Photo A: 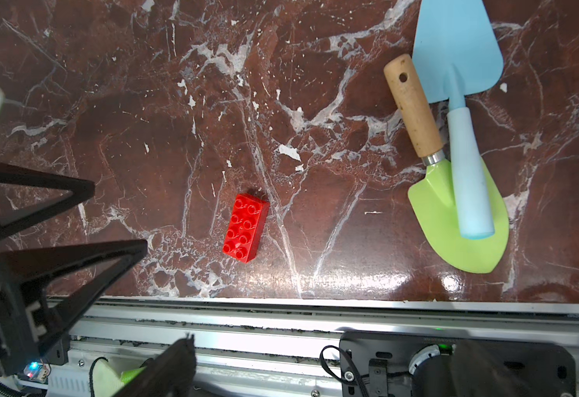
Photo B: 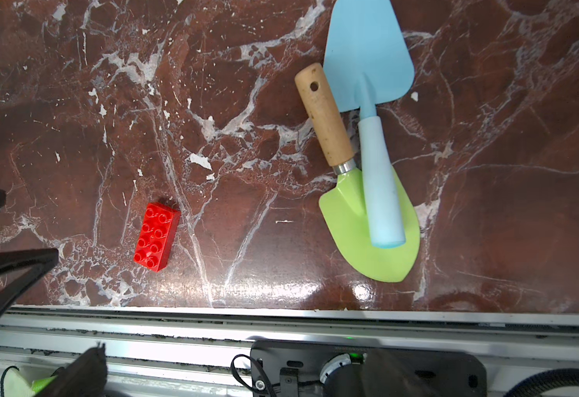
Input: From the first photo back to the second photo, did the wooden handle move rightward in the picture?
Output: No
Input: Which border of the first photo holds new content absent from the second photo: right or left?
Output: Left
